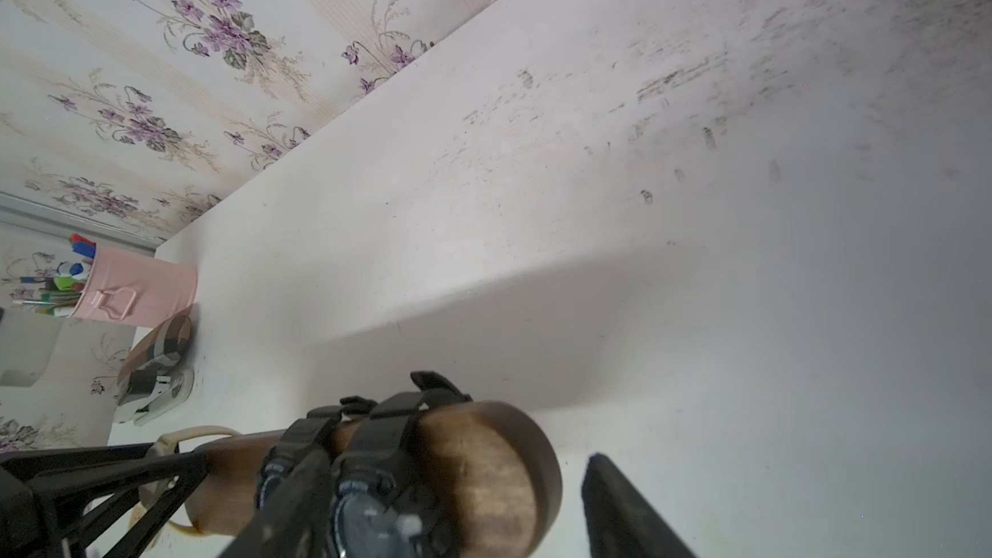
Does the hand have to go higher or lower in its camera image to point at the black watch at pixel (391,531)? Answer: down
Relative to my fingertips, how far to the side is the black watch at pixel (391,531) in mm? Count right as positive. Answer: -20
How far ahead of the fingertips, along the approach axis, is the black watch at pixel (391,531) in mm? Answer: 14
